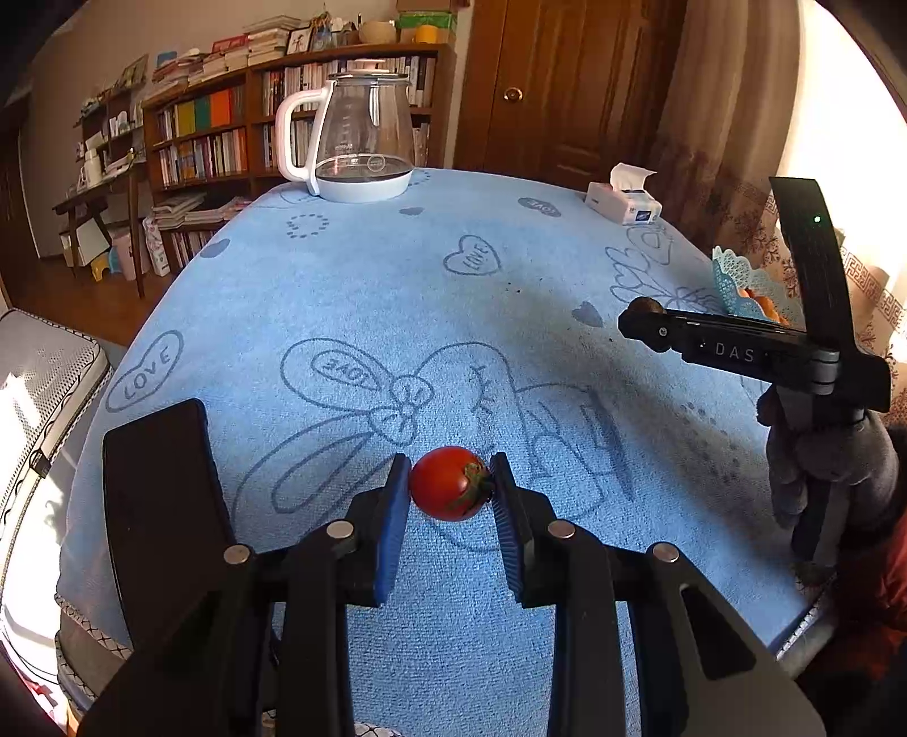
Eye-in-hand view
Q1. Which is the far one, the white handle or the small red tomato?
A1. the white handle

Q2. Which is the far one, the black phone or the brown fruit?
A2. the brown fruit

Q3. Find the true width of the small red tomato. No need to be exact.
A3. approximately 3 cm

